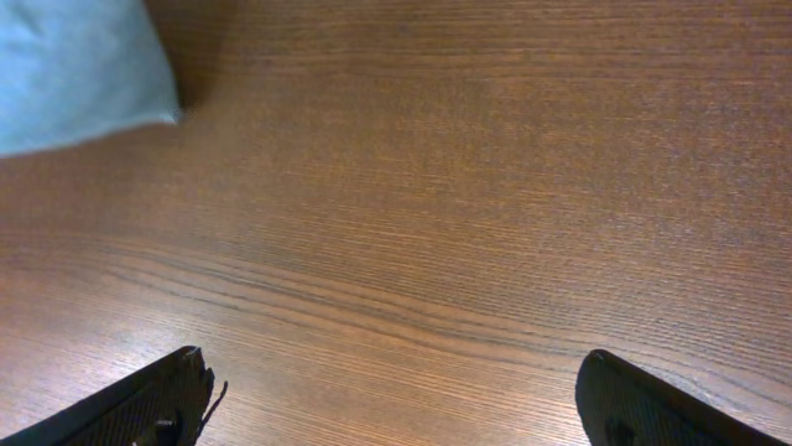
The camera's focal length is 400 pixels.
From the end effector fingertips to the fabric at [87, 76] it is 26.2 cm.
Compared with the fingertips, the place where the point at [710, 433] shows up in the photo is lower.
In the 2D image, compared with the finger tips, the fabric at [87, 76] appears higher.
